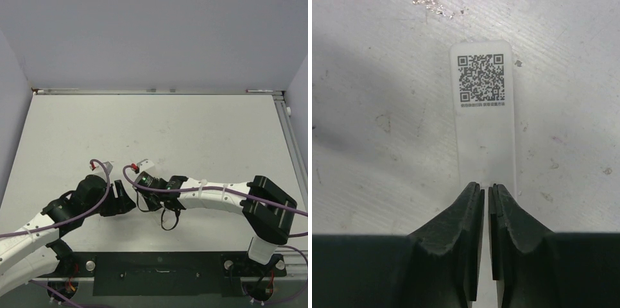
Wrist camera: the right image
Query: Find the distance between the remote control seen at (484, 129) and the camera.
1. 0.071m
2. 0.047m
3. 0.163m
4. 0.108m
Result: 3.
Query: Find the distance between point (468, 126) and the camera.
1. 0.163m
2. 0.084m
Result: 1.
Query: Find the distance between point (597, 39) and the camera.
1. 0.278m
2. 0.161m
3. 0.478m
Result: 2.
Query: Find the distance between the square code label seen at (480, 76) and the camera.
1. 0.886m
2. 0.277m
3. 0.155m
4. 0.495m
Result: 3.
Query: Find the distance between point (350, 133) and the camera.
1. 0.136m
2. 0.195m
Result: 2.
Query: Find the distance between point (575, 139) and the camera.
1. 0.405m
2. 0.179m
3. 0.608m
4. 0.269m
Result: 2.
